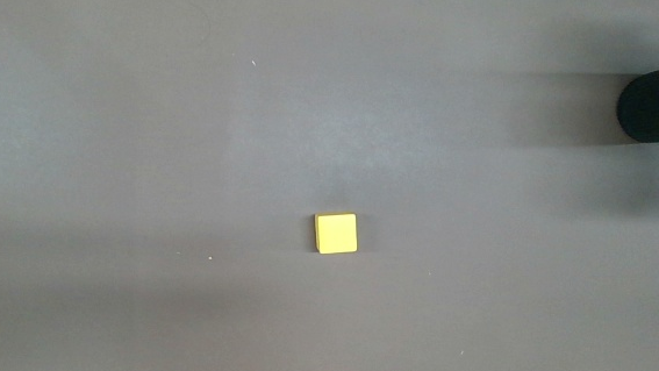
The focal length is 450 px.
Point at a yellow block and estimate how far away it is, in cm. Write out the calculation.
Position in the image: (335, 227)
Edge pixels: (335, 213), (337, 253)
Size in pixels = sqrt((337 - 335)**2 + (253 - 213)**2) = 40 px
Real size ~ 5.2 cm
Depth = focal length * real size / size in pixels = 450 * 5.2 / 40 = 58.5 cm
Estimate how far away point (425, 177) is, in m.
0.631
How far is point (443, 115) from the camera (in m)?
0.623
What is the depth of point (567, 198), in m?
0.637
